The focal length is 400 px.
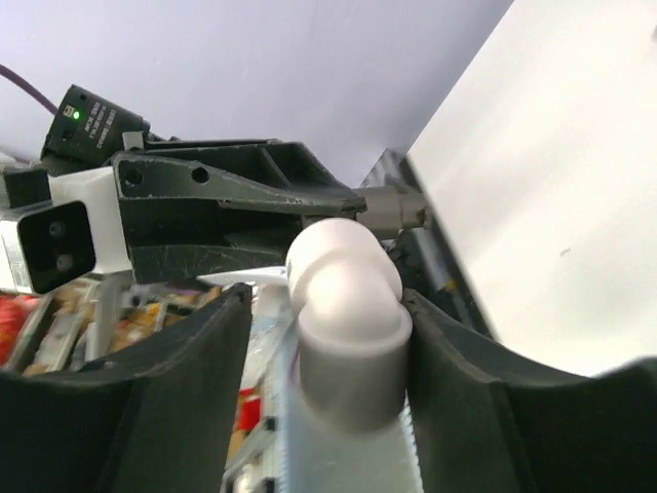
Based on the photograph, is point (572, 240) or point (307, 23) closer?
point (572, 240)

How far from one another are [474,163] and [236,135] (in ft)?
1.34

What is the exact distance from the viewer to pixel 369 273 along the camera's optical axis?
12.3 centimetres

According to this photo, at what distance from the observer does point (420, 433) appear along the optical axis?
0.11 m

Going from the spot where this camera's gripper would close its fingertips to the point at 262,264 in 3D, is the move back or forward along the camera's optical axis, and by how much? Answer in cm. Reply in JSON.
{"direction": "forward", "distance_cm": 5.7}

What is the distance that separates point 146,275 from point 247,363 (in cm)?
76.4

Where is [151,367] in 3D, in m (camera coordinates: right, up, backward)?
(-0.032, -0.022, -0.072)

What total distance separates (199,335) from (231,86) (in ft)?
2.07

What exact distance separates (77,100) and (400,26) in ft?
1.67

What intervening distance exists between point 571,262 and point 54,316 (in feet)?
12.16

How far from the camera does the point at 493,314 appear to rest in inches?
16.24

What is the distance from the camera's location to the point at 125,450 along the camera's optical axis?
0.06 m

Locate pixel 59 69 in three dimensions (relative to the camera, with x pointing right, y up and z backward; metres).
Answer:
(-0.408, 0.266, -0.599)

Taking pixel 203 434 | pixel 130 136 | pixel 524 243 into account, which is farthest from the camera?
pixel 524 243

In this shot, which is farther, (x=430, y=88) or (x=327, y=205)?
(x=430, y=88)

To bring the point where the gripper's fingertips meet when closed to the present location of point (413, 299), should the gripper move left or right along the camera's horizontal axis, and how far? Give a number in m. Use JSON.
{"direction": "right", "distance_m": 0.029}

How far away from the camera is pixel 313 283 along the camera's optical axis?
0.12m

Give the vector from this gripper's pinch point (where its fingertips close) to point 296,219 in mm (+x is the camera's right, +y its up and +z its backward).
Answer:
(-16, 33, -72)

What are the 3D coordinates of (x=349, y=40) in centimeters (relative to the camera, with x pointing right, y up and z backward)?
(3.0, 31.6, -61.5)

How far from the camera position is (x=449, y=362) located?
83 millimetres

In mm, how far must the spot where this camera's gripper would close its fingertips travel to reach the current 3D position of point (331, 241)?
22

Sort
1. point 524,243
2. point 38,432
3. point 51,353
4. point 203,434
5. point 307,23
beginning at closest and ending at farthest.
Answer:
point 38,432, point 203,434, point 524,243, point 307,23, point 51,353

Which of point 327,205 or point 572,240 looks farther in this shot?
point 572,240

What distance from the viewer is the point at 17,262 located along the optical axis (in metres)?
0.18

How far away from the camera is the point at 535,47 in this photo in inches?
18.42

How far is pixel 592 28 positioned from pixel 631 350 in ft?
1.05

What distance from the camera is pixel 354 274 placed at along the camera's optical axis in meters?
0.12
